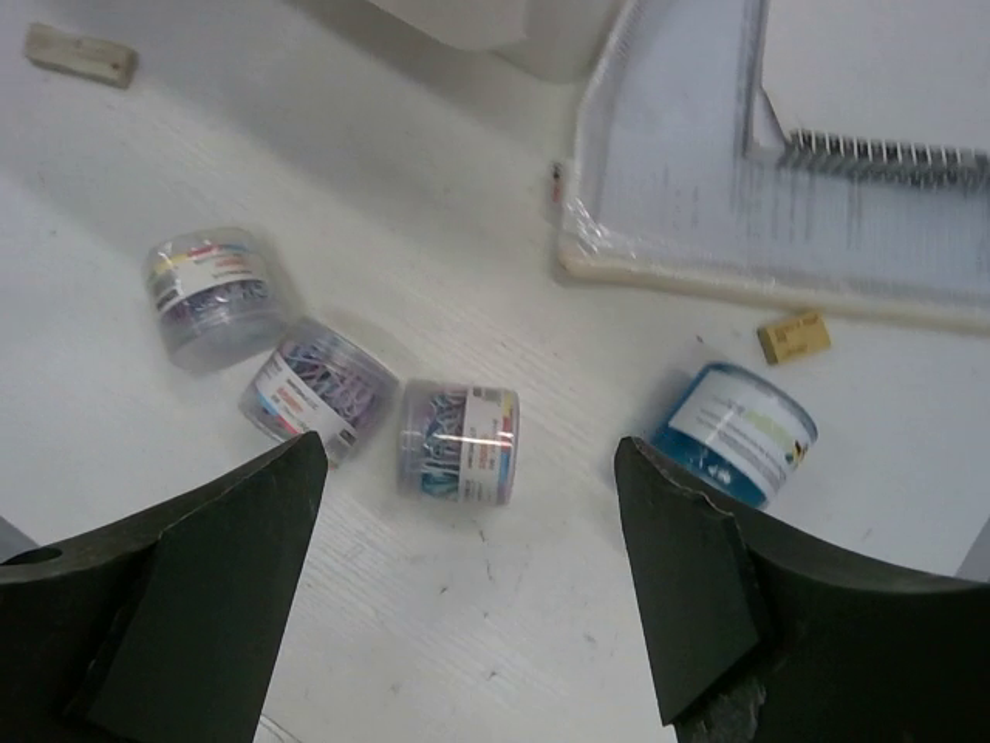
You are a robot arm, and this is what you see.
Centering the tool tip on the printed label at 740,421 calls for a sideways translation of 0.117 metres to the right.
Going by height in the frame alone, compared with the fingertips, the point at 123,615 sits lower.
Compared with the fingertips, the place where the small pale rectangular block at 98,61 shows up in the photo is higher.
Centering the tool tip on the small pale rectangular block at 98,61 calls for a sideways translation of 0.215 metres to the left.
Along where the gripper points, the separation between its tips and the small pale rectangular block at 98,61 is 0.262 metres.
